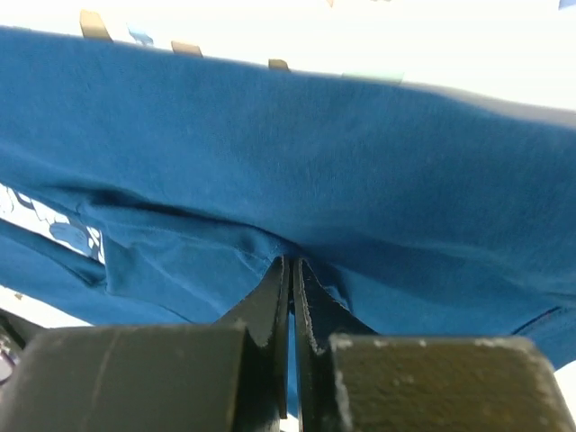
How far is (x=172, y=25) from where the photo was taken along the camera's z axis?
12.1 centimetres

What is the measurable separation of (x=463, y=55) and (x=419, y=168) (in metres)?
0.034

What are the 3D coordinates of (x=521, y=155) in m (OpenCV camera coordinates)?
(0.064, -0.019, 0.099)

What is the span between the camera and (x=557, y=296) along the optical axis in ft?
0.410

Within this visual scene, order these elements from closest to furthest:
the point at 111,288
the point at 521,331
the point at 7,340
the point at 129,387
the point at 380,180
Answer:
the point at 129,387 → the point at 380,180 → the point at 521,331 → the point at 111,288 → the point at 7,340

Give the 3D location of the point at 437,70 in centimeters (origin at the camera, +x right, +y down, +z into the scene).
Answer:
(4.1, -4.3, 10.0)

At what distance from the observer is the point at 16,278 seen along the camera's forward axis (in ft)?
0.963

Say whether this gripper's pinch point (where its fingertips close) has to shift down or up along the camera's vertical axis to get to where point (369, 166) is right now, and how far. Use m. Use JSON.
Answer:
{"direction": "up", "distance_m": 0.036}

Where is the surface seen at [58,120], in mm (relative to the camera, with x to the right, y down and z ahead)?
(-106, -46, 157)

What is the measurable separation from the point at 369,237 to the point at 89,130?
0.424 feet

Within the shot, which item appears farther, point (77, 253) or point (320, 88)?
point (77, 253)

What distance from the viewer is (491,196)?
109mm

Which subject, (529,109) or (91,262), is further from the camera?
(91,262)

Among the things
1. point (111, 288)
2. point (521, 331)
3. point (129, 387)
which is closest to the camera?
point (129, 387)

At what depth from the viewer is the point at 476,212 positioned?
11.3cm

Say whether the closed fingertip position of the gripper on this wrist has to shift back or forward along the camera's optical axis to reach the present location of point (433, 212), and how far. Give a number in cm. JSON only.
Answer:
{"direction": "back", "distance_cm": 3.0}

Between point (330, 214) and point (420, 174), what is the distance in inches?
1.41

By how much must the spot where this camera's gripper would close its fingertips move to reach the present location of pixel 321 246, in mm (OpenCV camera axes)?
(12, -8, -1)

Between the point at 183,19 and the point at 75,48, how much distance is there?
2.00 inches

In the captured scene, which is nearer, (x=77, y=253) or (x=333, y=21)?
(x=333, y=21)

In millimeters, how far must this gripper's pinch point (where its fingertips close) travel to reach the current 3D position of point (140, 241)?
83

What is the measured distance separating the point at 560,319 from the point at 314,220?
0.100 meters

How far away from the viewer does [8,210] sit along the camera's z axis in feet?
0.791

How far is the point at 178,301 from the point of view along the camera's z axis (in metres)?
0.218

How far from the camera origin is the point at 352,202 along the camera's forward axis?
0.415 ft

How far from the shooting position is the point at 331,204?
13.0 cm

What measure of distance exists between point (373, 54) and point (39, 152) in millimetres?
167
